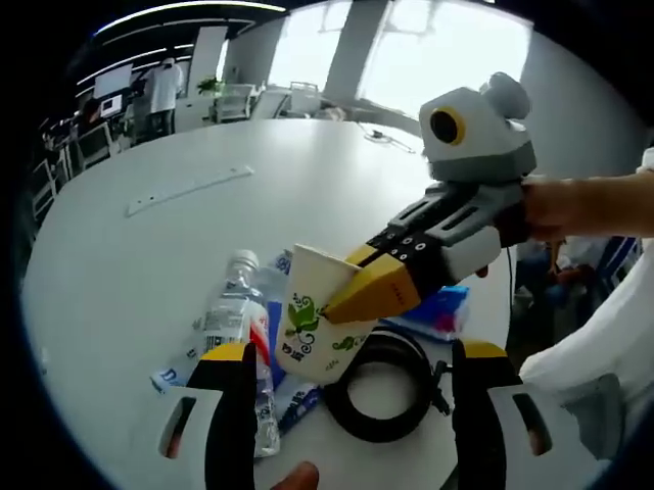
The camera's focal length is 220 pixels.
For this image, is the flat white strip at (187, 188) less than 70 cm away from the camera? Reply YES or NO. YES.
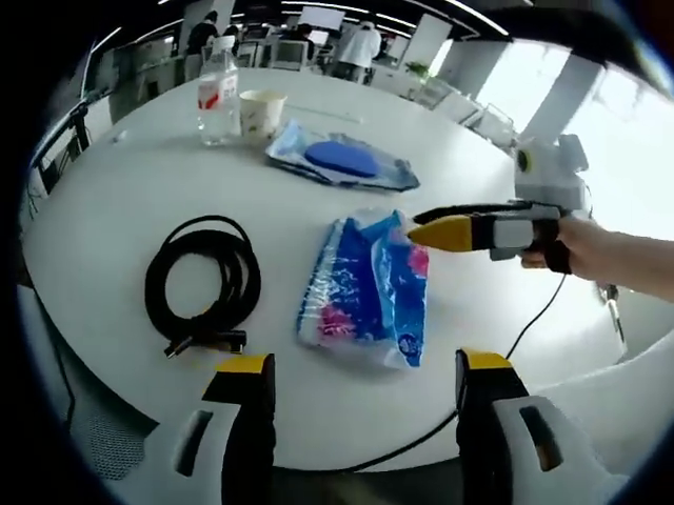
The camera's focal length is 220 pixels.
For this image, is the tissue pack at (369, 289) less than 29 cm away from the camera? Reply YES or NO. YES.
